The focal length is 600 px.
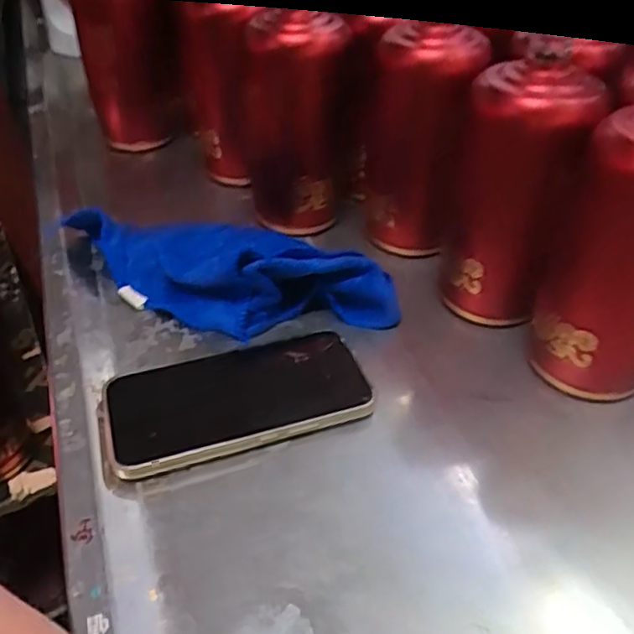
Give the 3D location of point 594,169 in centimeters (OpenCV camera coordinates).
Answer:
(15.0, -8.0, 32.4)

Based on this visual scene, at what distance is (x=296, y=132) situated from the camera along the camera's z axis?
20.46 inches

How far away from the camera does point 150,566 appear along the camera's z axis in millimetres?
292

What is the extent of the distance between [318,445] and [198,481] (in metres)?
0.07

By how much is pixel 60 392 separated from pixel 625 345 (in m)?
0.34

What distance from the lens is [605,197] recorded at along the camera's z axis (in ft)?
1.06

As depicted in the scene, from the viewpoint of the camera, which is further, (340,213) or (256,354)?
(340,213)

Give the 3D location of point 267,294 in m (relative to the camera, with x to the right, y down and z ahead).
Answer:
(-0.034, -0.015, 0.410)

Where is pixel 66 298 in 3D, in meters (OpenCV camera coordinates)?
(-0.177, -0.013, 0.422)

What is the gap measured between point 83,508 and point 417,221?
31.3 centimetres

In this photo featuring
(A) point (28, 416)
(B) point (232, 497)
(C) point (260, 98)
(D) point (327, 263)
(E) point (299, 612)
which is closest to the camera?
(E) point (299, 612)

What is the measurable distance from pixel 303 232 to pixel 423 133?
13.4cm

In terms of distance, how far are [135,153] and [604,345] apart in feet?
1.57

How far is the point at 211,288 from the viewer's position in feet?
1.34

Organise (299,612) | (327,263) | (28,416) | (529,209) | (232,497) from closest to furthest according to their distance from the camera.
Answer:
(299,612), (232,497), (529,209), (327,263), (28,416)

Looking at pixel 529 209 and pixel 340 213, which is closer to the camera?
pixel 529 209

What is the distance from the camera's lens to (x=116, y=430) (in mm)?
333

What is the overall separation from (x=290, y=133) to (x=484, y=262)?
216 mm

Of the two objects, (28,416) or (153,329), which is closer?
(153,329)

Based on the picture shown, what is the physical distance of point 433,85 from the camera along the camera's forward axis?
1.346ft

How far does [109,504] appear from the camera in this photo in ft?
1.03

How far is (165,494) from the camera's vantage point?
33.2 cm

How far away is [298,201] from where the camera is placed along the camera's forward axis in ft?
1.60
